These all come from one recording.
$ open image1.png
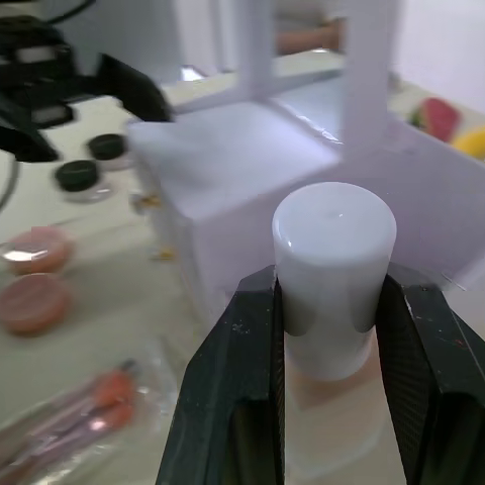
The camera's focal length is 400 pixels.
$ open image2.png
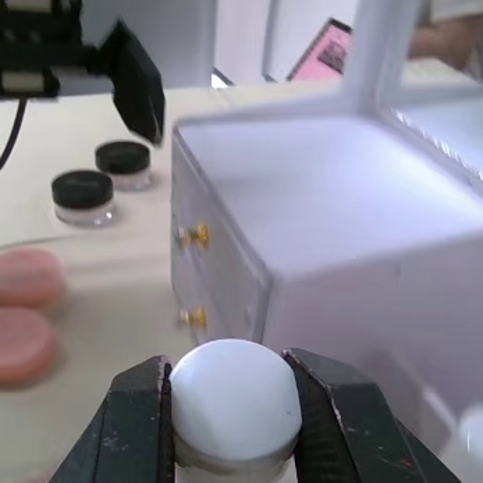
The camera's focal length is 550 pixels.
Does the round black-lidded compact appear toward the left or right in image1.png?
Left.

